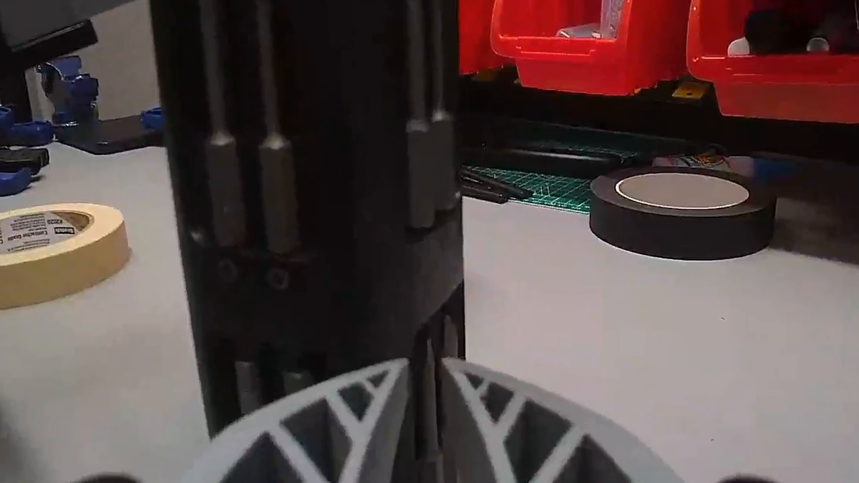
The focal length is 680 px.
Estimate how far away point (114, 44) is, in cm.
168.4
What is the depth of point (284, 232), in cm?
12.6
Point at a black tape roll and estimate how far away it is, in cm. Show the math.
Location: (690, 215)
Edges: (590, 210), (775, 217)
Apparent size = sqrt((775 - 590)^2 + (217 - 210)^2) = 185 px
True size ≈ 10.5 cm
Distance = focal length * true size / apparent size = 680 * 10.5 / 185 = 38.6 cm
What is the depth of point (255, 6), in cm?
11.7
